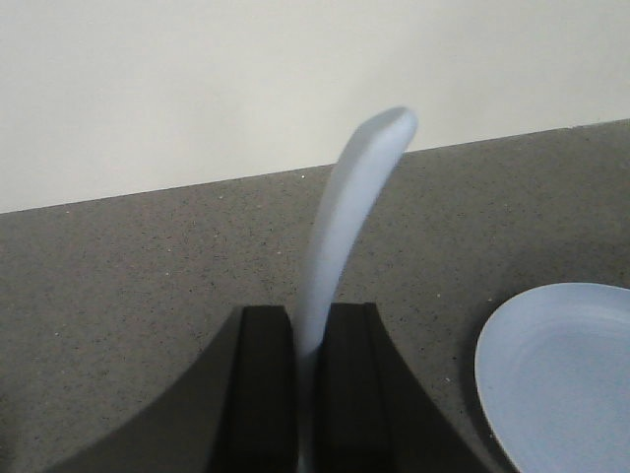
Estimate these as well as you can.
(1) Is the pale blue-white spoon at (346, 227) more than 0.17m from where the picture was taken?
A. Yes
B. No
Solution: B.
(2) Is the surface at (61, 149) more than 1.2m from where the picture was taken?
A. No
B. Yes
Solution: A.
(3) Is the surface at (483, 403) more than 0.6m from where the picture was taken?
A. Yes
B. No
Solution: B.
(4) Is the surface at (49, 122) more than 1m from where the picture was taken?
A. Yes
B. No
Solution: B.
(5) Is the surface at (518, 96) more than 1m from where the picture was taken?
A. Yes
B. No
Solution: B.
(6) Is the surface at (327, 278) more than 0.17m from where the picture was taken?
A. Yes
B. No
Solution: B.
